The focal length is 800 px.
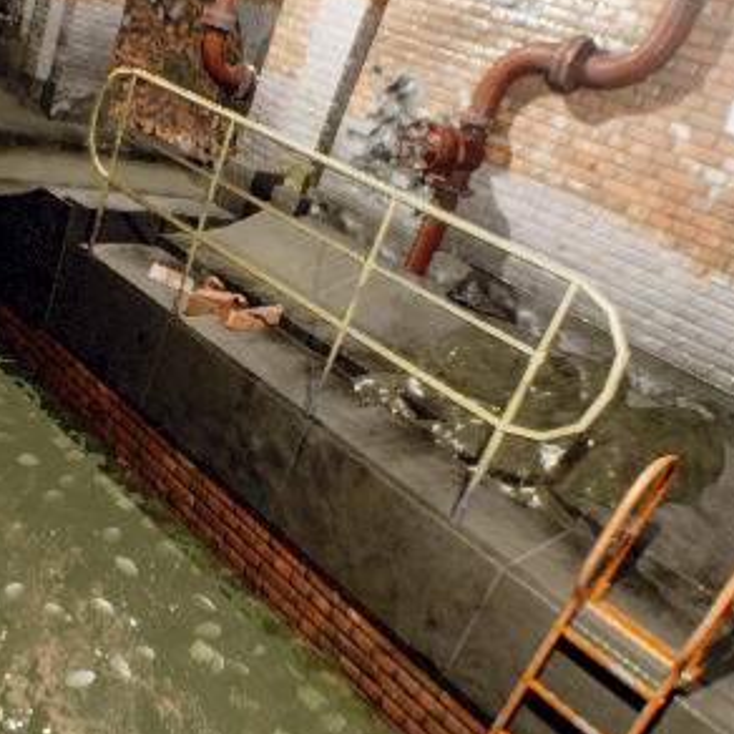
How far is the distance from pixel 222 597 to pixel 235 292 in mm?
2215

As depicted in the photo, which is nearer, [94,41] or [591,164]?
[591,164]

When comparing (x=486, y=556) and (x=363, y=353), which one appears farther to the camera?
(x=363, y=353)

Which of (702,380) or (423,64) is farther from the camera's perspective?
(423,64)

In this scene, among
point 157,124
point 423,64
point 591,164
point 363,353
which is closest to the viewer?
point 363,353

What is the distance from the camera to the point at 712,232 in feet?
18.0

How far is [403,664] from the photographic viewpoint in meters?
4.31

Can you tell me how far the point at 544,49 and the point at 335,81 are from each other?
1.77m

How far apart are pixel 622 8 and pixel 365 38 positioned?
2001 millimetres

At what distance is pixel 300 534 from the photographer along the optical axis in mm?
4545

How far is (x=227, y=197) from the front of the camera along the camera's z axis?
6.97 meters

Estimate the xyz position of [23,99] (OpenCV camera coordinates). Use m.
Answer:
(-4.23, -3.30, 9.22)

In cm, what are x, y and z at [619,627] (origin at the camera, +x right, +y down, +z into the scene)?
(106, 113, 380)

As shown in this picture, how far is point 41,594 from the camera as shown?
6.26 meters

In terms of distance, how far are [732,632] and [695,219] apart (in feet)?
8.46

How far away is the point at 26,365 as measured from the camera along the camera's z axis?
6139 millimetres

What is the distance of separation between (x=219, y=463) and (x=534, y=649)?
2.05 meters

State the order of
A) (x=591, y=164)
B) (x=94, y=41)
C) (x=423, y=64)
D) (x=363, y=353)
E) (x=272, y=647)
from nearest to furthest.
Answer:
(x=272, y=647), (x=363, y=353), (x=591, y=164), (x=423, y=64), (x=94, y=41)

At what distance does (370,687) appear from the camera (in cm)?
444

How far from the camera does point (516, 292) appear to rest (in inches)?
241

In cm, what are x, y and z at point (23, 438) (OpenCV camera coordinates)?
(-284, 59, 624)

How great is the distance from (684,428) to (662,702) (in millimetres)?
2137

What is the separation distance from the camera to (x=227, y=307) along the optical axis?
18.0 ft
